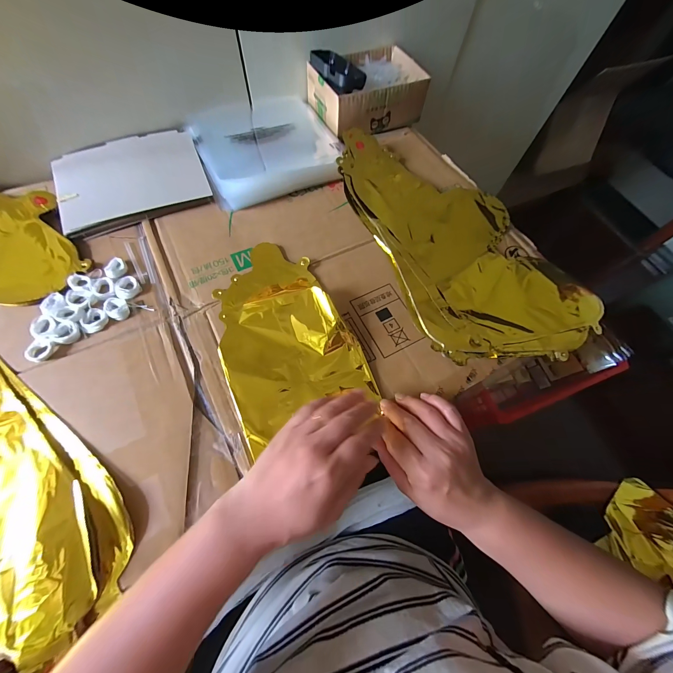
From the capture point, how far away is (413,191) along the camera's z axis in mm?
465

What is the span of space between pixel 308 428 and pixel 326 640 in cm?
20.6

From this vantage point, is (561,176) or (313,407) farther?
(561,176)

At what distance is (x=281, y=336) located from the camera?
1.140 ft

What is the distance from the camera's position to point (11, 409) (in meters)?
0.30

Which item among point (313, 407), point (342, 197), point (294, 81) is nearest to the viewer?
point (313, 407)

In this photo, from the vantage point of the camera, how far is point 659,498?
0.66 metres

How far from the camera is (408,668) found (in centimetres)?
21.1

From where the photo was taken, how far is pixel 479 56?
4.644 ft

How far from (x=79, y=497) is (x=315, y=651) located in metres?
0.26

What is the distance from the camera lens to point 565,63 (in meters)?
1.18

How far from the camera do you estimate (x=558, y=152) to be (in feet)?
3.69

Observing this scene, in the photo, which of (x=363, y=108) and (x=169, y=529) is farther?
(x=363, y=108)

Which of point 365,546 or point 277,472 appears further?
point 365,546

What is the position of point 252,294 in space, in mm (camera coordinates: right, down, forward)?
(-109, -55, 371)

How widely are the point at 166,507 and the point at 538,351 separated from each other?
46.4cm

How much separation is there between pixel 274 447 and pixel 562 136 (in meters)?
1.50

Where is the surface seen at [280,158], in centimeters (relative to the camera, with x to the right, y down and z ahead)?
(-9.5, -30.0, 48.2)

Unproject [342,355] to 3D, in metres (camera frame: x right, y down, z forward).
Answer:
(0.007, 0.023, 0.347)

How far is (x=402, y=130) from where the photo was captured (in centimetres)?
54.9

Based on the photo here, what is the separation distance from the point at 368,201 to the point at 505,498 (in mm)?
420

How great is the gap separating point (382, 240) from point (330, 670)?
0.47m

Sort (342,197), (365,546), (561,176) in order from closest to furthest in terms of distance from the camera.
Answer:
(365,546)
(342,197)
(561,176)
